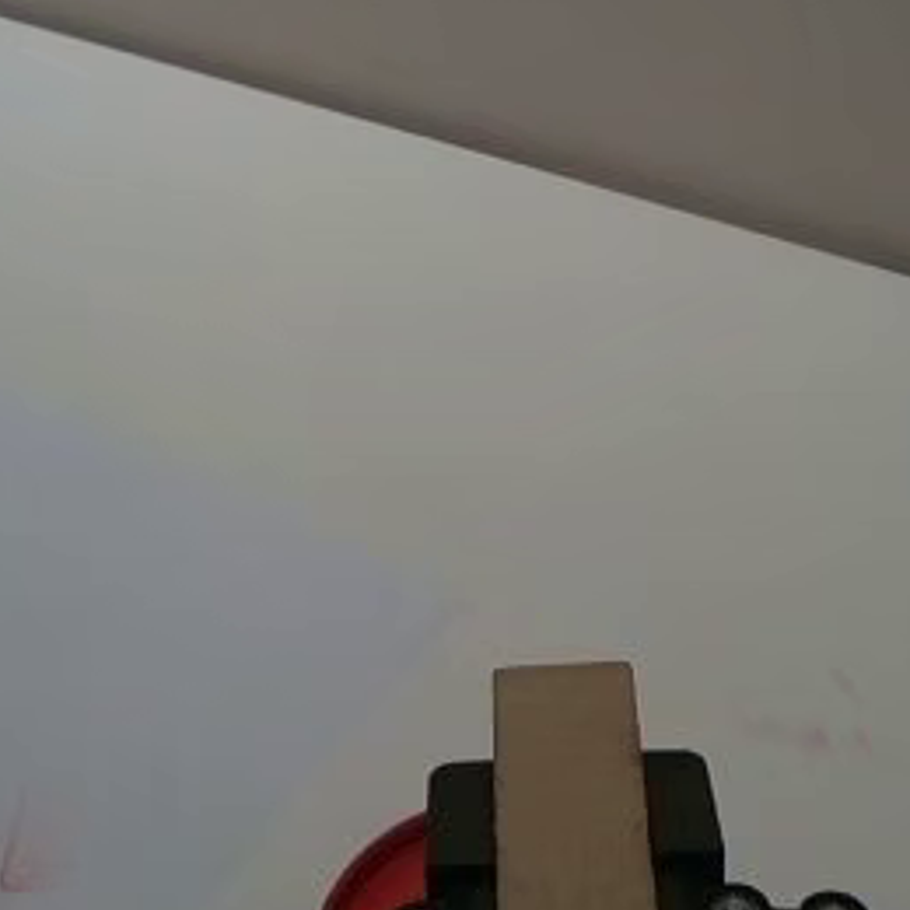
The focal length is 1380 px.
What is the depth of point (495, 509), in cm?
31.0
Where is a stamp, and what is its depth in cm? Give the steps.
Position in the image: (572, 869)
Edges: (498, 875), (652, 869)
Size in pixels = √((652 − 498)² + (875 − 869)²) = 154 px
Real size ≈ 1.7 cm
Depth = focal length × real size ÷ size in pixels = 1380 × 1.7 ÷ 154 = 15.2 cm
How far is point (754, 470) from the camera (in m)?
0.329
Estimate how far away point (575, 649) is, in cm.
28.3
